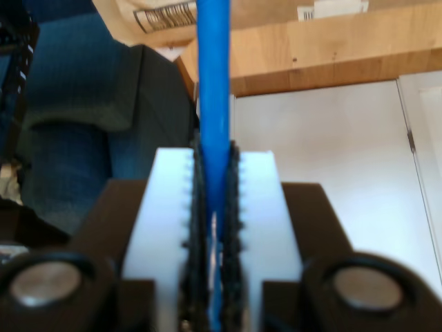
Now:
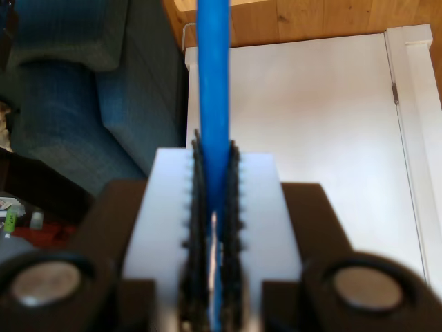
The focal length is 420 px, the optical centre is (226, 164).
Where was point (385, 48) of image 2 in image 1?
[398, 94]
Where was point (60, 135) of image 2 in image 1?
[70, 200]
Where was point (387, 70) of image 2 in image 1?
[401, 117]
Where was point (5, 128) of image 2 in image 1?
[16, 182]
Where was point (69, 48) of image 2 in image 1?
[81, 110]
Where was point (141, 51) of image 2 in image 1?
[153, 107]
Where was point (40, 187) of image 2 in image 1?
[50, 236]
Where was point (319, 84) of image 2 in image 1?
[332, 132]
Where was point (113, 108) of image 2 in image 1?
[125, 168]
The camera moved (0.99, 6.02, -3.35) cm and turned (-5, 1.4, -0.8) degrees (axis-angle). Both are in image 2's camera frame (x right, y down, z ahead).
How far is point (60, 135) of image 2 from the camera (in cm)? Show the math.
Same point in image 1: (70, 200)
Lens distortion: small
Without the rotation = (70, 200) rotated by (5, -1.4, 0.8) degrees = (59, 161)
Shift in y = 161 − 135 = 26 px
Pixels from centre = 161 − 164 = -3 px
Depth = (focal length × move down − pixels from centre × move ahead) ÷ shift = (420 × 6.02 − (-3) × (-3.35)) ÷ 26 = (2528.4 − 10.05) ÷ 26 = 2518.35 ÷ 26 = 96.9 cm
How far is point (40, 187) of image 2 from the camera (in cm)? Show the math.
Same point in image 1: (50, 236)
Lens distortion: small
Without the rotation = (50, 236) rotated by (5, -1.4, 0.8) degrees = (39, 197)
Shift in y = 197 − 187 = 10 px
Pixels from centre = 197 − 164 = 33 px
Depth = (focal length × move down − pixels from centre × move ahead) ÷ shift = (420 × 6.02 − 33 × (-3.35)) ÷ 10 = (2528.4 − (-110.55)) ÷ 10 = 2638.95 ÷ 10 = 263.9 cm
